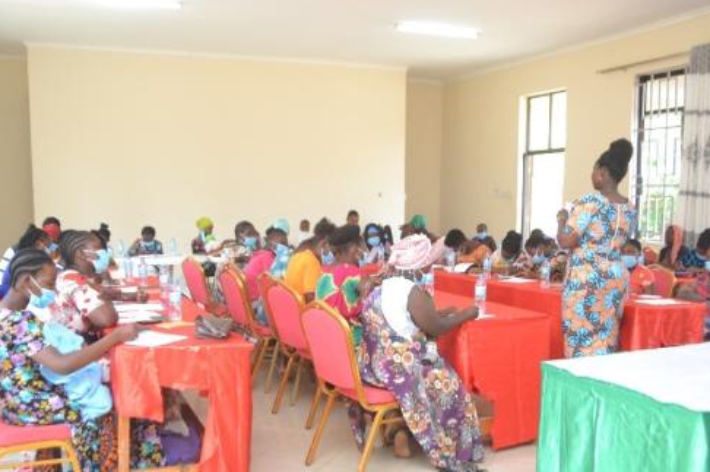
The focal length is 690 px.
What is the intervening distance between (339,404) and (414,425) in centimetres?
151

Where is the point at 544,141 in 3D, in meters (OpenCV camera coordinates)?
(2.82, -1.41, 10.15)

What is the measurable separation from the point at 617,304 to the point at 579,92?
5.96 metres

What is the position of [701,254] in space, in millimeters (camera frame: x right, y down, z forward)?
(3472, 189, 6714)

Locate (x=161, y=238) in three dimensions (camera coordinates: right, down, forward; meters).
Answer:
(-2.75, 0.04, 9.97)

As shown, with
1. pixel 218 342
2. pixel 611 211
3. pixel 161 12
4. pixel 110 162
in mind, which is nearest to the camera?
pixel 218 342

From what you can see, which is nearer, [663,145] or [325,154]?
[663,145]

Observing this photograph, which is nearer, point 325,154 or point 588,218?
point 588,218

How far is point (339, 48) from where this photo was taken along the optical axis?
9.56m

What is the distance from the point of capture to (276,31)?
28.2 ft

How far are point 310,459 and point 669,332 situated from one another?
2190 mm

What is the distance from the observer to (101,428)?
296 centimetres

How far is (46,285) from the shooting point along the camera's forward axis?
303cm

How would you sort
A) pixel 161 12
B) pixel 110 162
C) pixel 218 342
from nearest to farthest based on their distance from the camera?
1. pixel 218 342
2. pixel 161 12
3. pixel 110 162

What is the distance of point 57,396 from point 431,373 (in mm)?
1644

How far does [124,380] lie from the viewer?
2.80 m

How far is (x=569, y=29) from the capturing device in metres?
8.19

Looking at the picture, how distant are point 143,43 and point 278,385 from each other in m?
5.95

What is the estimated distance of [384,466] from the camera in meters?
3.52

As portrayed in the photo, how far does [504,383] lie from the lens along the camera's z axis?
3609 mm

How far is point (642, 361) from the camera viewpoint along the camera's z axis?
2.52 metres

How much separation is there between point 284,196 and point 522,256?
5297mm

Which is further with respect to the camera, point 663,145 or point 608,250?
point 663,145
